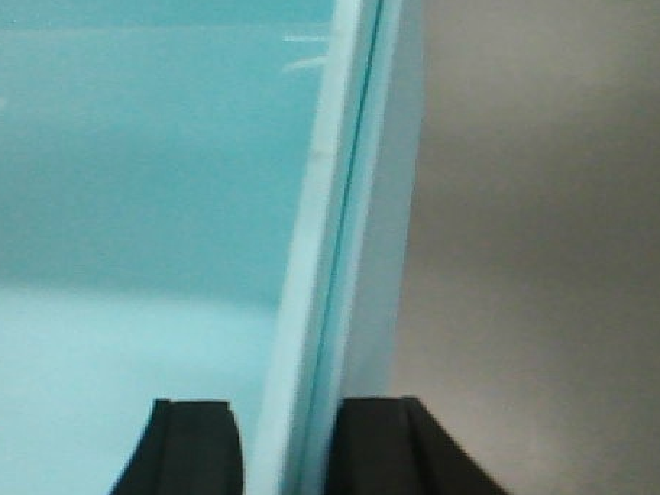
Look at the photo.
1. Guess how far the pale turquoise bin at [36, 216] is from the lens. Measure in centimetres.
21.9 cm
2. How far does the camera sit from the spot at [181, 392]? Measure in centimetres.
22.1 cm
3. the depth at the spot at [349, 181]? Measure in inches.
5.0 in
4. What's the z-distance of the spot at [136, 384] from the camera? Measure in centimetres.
21.9 cm
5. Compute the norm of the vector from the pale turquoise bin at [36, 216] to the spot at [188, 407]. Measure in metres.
0.141 m
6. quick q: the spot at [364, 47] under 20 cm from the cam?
yes
